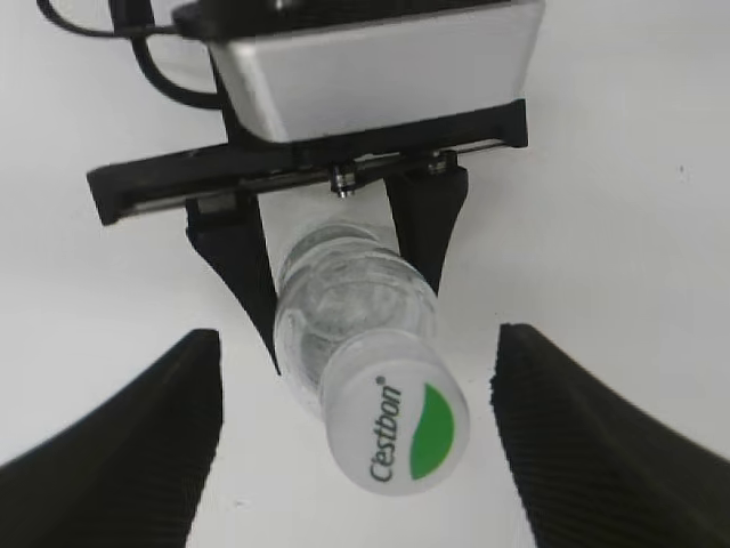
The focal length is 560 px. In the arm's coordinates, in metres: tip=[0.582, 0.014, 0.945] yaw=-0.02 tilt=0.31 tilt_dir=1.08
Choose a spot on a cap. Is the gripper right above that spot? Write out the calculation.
Cap: pixel (402, 426)
Going straight down, the gripper lands at: (362, 370)
Error right in the picture ≈ 0.008 m
Error up in the picture ≈ -0.012 m
Picture right, in the arm's axes = (cos(yaw), sin(yaw)) = (cos(-0.02), sin(-0.02)) = (1.000, -0.020)
Picture up, in the arm's axes = (-sin(yaw), cos(yaw)) = (0.020, 1.000)
Move = error right · picture right + error up · picture up = 0.008 · (1.000, -0.020) + (-0.012) · (0.020, 1.000) = (0.008, -0.012) m
Goal = tip + move = (0.582, 0.014) + (0.008, -0.012) = (0.590, 0.002) m
Distance to move = √(0.008² + (-0.012)²) = 0.014 m
Lined up (within 0.02 m)? 0.014 < 0.02, so yes
